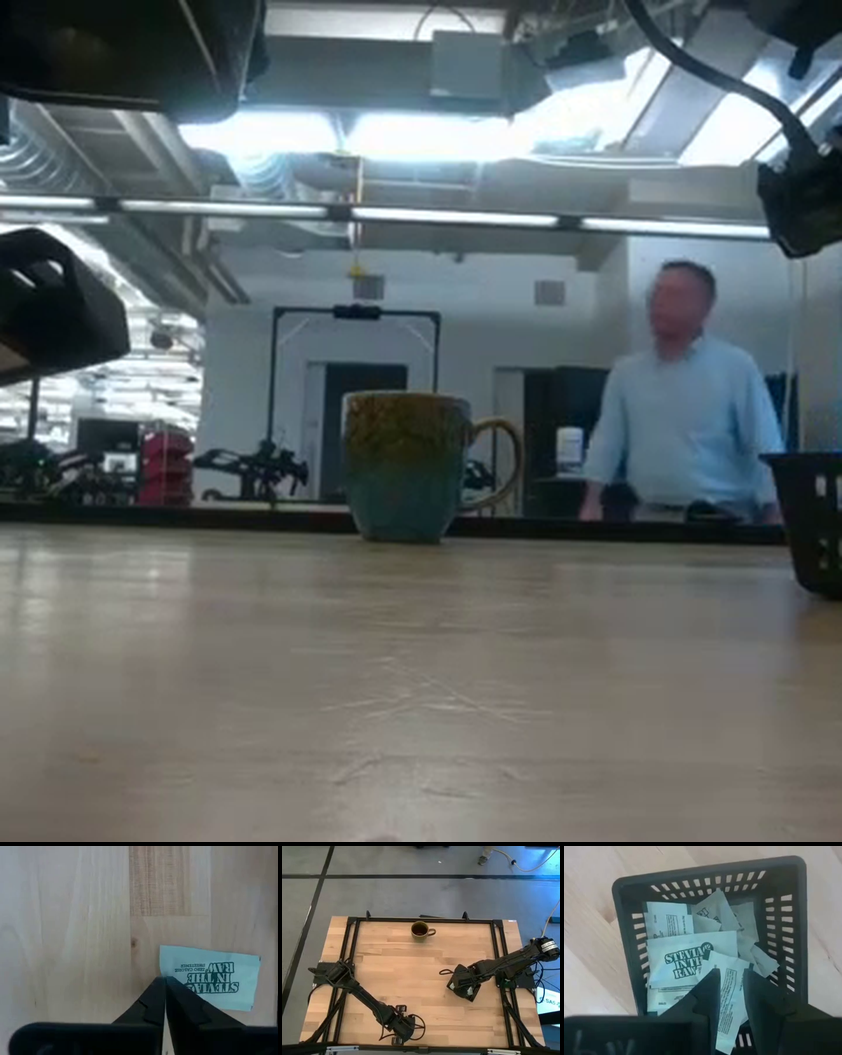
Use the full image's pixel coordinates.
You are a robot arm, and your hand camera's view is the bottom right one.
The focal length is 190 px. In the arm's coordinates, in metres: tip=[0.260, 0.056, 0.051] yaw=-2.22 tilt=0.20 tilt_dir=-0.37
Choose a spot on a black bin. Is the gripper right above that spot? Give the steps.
Black bin: pixel (699, 877)
Spot straight below the gripper: (727, 972)
Error right in the picture ≈ -0.018 m
Error up in the picture ≈ 0.060 m
Picture right, in the arm's axes = (cos(yaw), sin(yaw)) = (cos(-2.22), sin(-2.22)) = (-0.605, -0.797)
Picture up, in the arm's axes = (-sin(yaw), cos(yaw)) = (0.797, -0.605)
Move = error right · picture right + error up · picture up = -0.018 · (-0.605, -0.797) + 0.060 · (0.797, -0.605) = (0.059, -0.022) m
New position = tip + move = (0.260, 0.056) + (0.059, -0.022) = (0.319, 0.034) m
Length of the move = √(0.059² + (-0.022)²) = 0.063 m
Lined up (within 0.02 m)? 0.063 ≥ 0.02, so no
